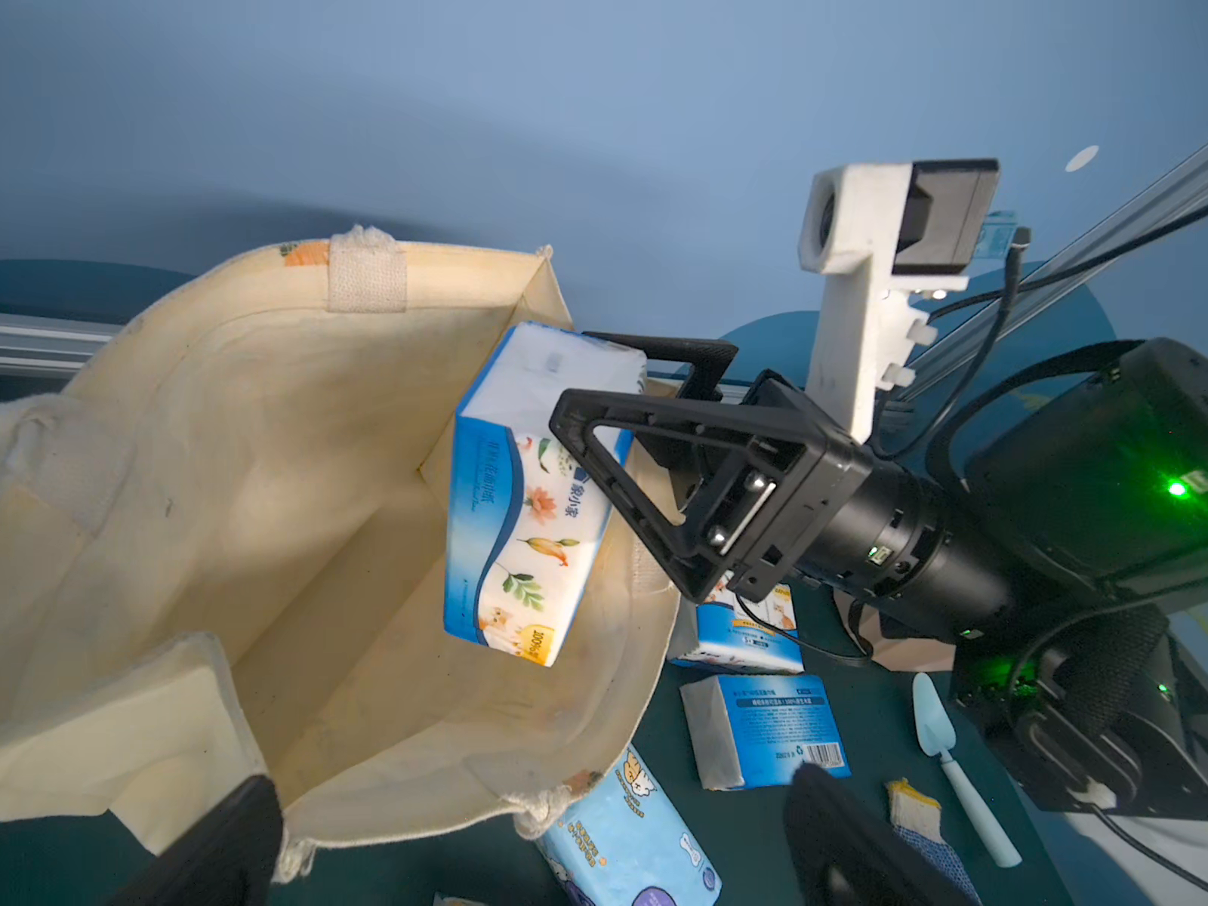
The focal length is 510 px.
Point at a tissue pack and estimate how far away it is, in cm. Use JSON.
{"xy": [759, 722], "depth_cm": 46.5}
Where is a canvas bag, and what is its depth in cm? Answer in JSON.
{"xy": [291, 439], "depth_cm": 32.0}
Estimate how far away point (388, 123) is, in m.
0.336
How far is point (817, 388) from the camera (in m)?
0.193
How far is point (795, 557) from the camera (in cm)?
16.7
